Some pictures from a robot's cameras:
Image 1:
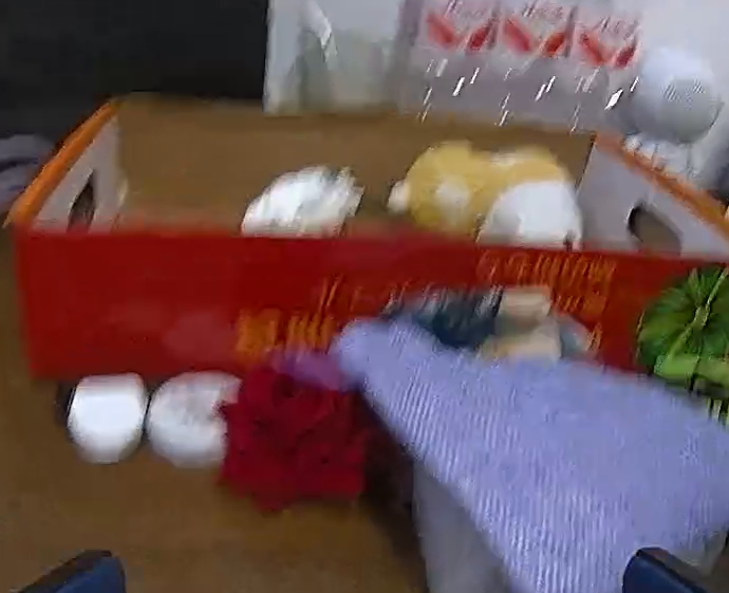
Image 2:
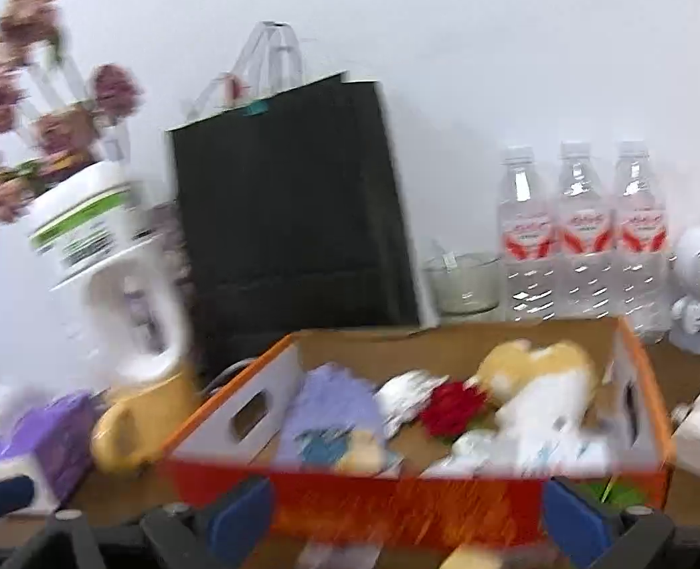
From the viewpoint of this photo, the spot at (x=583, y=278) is 48.0 centimetres away.
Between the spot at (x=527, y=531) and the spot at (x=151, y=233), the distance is 40.2 centimetres.
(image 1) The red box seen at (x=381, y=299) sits 29.8 centimetres from the camera.
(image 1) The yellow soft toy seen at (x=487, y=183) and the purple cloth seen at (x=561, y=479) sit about 28.4 centimetres from each other.
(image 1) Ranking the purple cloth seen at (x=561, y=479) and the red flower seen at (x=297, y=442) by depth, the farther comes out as the red flower.
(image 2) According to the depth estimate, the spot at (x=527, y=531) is 22.8 centimetres from the camera.
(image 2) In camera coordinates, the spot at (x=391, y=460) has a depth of 34.4 centimetres.
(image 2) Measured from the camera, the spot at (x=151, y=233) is 44.8 centimetres away.
